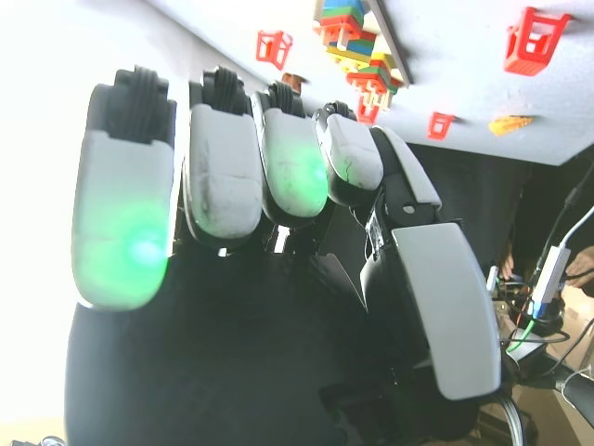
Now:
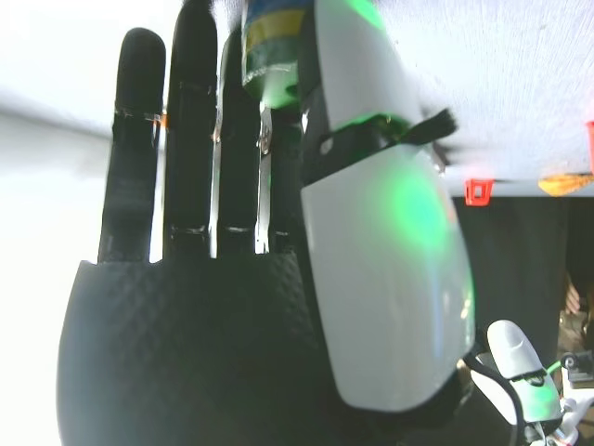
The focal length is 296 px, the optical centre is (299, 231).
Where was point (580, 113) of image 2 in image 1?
[499, 13]
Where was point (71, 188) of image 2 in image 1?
[77, 20]
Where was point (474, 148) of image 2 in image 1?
[429, 55]
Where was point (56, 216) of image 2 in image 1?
[61, 40]
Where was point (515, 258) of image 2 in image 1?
[468, 220]
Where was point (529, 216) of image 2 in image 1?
[489, 183]
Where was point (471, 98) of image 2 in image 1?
out of view
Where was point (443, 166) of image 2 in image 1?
[406, 81]
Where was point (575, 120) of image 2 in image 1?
[499, 23]
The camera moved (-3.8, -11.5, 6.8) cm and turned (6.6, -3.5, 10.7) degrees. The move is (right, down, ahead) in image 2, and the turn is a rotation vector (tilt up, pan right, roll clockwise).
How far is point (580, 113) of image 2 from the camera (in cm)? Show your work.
Match in image 1: (499, 13)
Lens distortion: too large to triangulate
Depth by eye ≈ 19.4 cm
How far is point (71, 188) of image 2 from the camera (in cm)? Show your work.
Match in image 1: (77, 20)
Lens distortion: too large to triangulate
Depth by eye ≈ 30.8 cm
